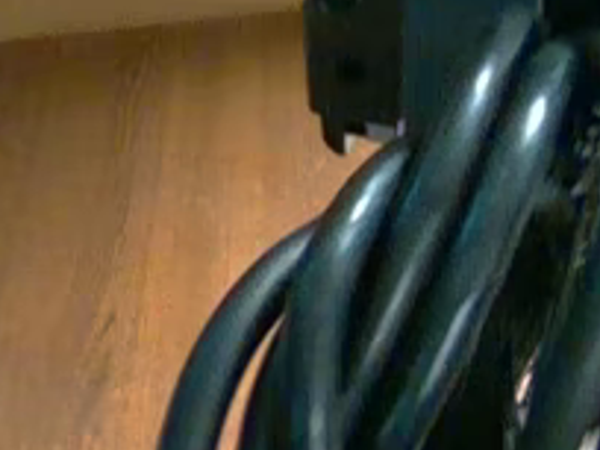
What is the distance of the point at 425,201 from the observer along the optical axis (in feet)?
0.299

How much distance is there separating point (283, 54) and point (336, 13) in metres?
0.695

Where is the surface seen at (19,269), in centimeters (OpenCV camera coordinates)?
(-20.5, 3.2, 67.5)

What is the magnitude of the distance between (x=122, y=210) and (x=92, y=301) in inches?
3.76

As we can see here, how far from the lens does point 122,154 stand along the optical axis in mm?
766

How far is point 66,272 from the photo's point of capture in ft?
2.195

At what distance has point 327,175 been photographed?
0.730m

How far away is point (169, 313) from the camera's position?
63.4 centimetres

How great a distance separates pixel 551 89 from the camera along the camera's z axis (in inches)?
3.95

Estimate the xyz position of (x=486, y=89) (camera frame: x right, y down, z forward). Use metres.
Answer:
(0.018, -0.013, 0.098)

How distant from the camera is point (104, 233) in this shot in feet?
2.286

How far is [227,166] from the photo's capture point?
747 mm

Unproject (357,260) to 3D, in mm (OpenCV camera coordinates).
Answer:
(5, 3, 88)

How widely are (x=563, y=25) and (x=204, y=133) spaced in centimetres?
64.0

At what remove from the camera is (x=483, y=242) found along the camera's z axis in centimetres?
9.1
